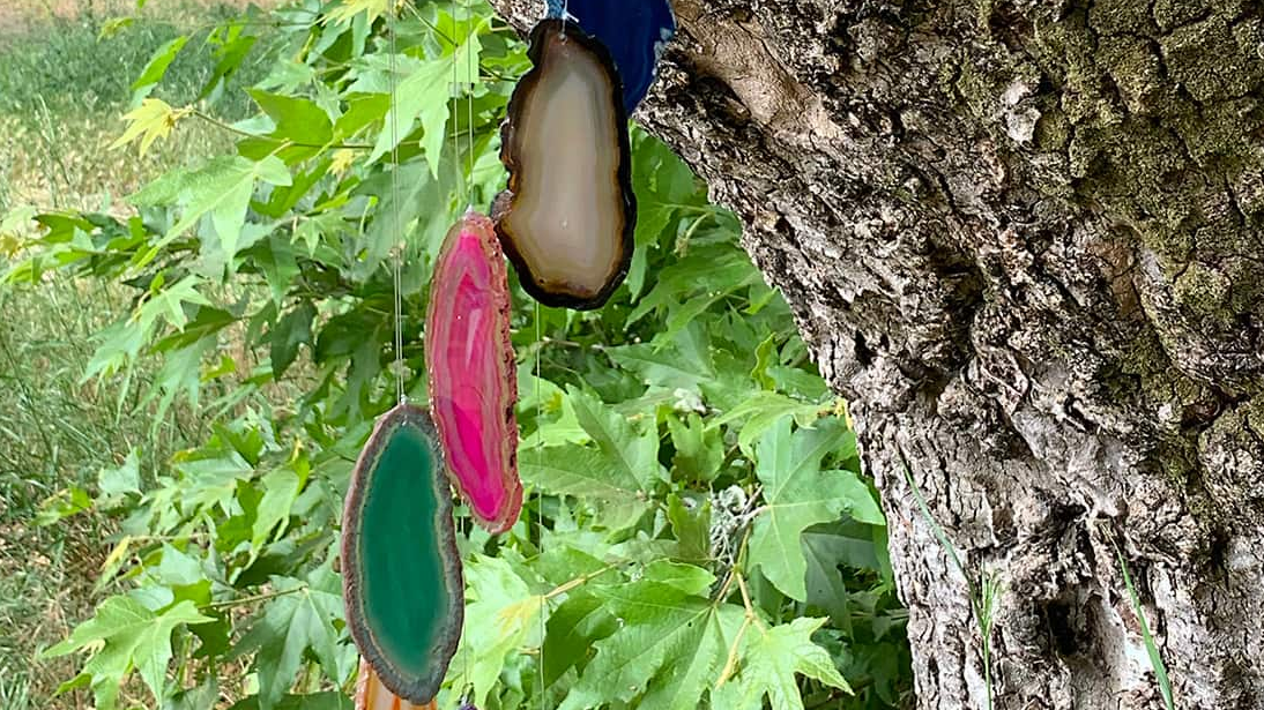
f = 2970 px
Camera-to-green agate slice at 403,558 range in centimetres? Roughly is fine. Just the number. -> 83
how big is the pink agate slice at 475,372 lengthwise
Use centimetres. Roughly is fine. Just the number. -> 9
